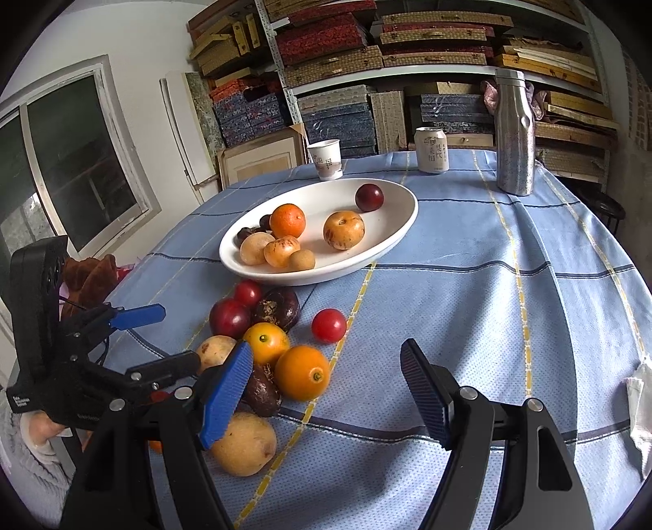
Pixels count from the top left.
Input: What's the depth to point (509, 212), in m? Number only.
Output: 0.277
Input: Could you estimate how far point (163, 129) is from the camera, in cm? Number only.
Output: 107.5
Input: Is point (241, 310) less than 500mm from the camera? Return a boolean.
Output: true
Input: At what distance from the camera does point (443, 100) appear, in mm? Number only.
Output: 922
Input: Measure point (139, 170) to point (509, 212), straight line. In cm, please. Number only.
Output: 163.1
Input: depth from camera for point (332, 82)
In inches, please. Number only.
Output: 40.3
